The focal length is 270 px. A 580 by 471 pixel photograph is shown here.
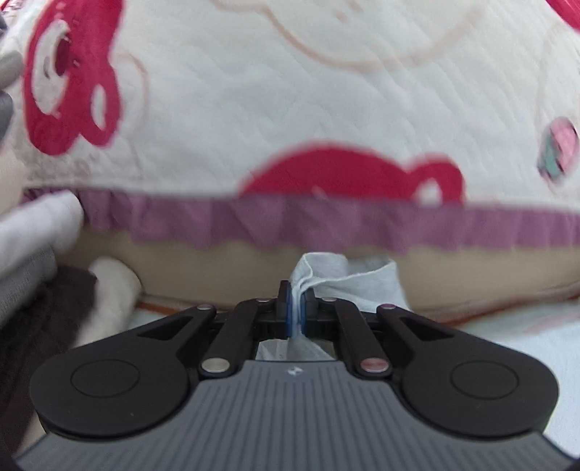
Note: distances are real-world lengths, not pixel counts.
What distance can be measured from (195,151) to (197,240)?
0.243 feet

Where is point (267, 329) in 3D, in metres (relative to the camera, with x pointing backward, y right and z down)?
(-0.098, -0.010, 0.037)

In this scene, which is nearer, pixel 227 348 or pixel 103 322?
pixel 227 348

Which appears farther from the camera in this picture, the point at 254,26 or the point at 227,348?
the point at 254,26

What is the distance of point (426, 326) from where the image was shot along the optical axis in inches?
3.18

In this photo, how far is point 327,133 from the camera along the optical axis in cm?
17.6

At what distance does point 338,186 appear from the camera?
0.618 ft

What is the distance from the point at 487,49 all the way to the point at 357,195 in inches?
6.56

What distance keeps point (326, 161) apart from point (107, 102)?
8.00 inches

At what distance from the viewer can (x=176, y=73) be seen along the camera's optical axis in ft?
0.554

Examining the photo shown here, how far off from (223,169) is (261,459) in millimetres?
186

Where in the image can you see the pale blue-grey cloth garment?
[366, 286]

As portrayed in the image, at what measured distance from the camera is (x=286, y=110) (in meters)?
0.173

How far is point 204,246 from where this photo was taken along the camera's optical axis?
0.219 metres

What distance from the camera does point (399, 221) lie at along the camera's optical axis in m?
0.192

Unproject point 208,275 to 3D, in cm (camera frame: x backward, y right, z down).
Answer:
(-23.0, -7.7, 3.8)

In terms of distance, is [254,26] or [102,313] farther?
[102,313]

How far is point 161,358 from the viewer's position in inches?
2.38
